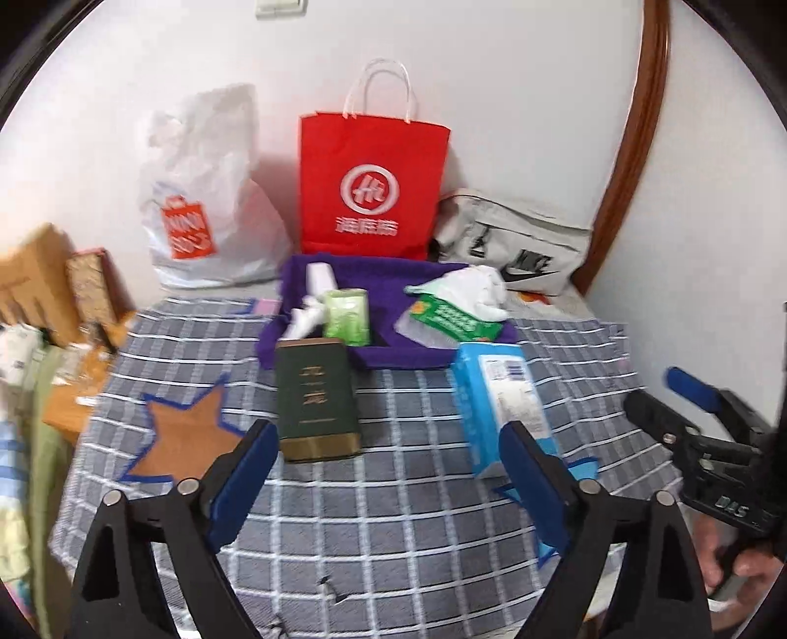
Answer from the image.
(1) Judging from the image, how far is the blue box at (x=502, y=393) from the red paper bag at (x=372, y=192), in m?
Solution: My estimate is 0.348 metres.
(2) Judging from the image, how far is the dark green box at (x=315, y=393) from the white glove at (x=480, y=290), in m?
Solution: My estimate is 0.271 metres.
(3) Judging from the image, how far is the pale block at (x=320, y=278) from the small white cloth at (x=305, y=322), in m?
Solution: My estimate is 0.094 metres.
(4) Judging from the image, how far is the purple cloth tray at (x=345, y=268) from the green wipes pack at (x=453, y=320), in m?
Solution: My estimate is 0.204 metres.
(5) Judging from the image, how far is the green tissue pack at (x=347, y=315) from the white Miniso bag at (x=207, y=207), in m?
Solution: My estimate is 0.247 metres.
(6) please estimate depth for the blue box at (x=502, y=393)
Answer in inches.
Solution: Maybe 12.3 inches.
